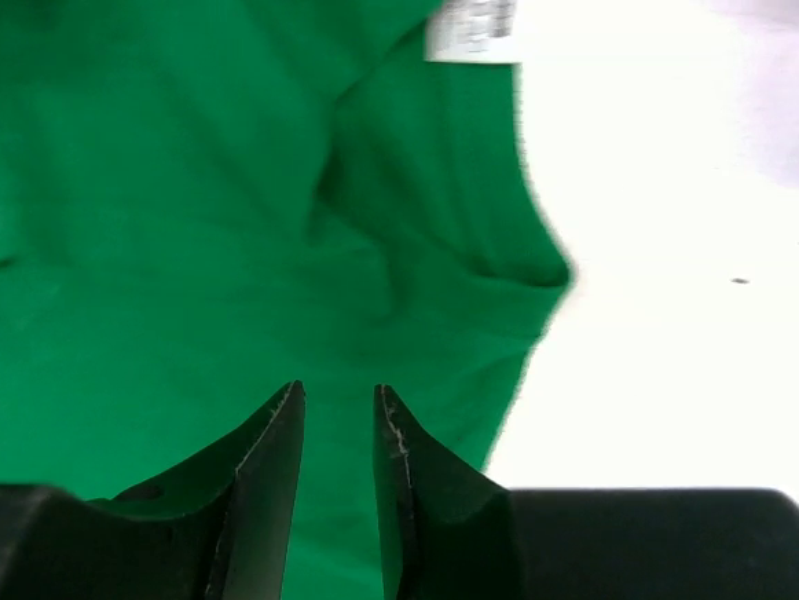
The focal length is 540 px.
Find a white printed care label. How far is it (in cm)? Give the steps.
Pixel: (471, 30)
Endpoints: (427, 32), (515, 32)
Apparent size = 515 - 427 = 88 px
Physical size ~ 2.8 cm
Depth = focal length * physical size / apparent size = 540 * 2.8 / 88 = 17.2 cm
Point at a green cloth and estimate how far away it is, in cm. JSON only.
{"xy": [191, 205], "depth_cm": 20.4}
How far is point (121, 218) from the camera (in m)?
0.209
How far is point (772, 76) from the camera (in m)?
0.166
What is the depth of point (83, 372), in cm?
23.2
